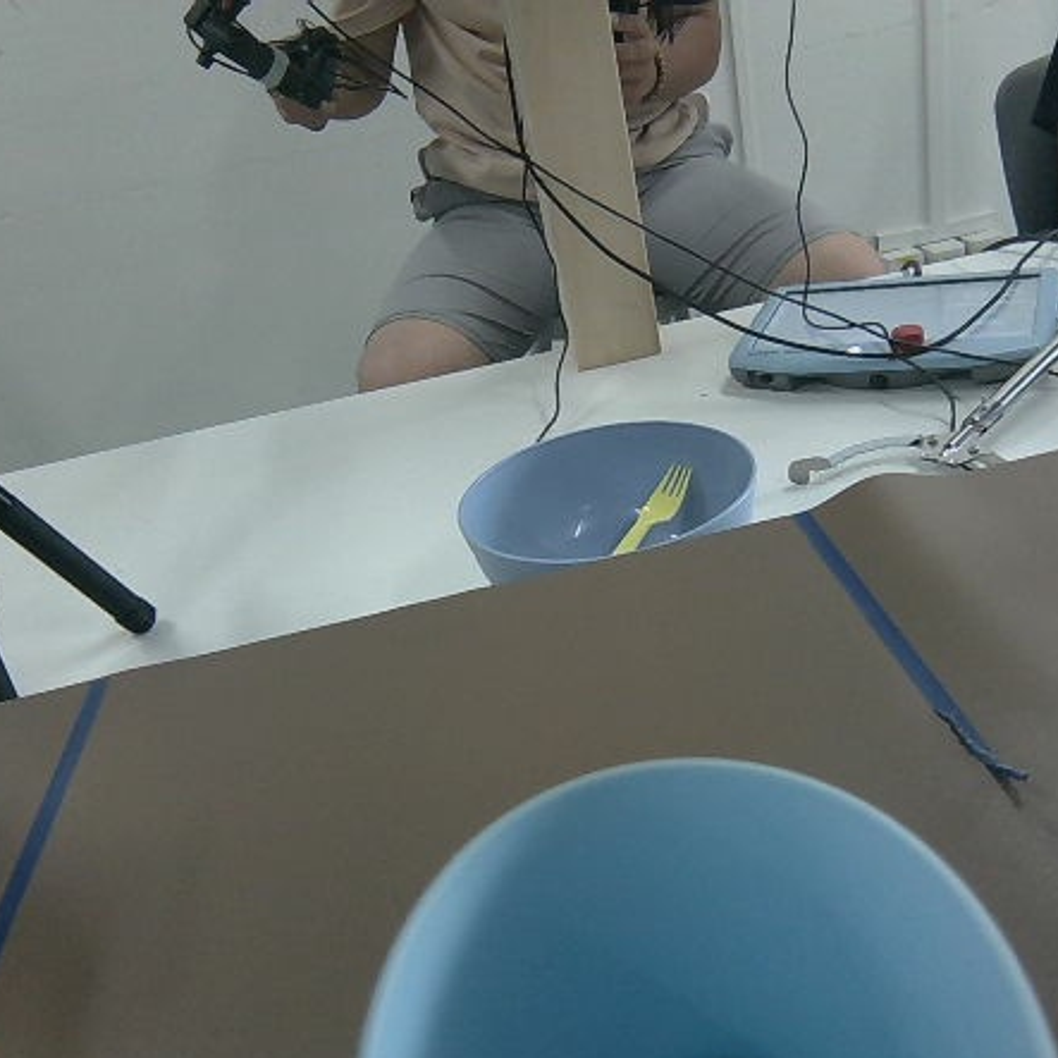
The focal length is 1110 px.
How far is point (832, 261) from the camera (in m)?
1.278
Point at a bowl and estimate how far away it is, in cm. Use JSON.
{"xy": [555, 507], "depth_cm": 77.9}
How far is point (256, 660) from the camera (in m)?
0.595
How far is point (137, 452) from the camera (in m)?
1.184
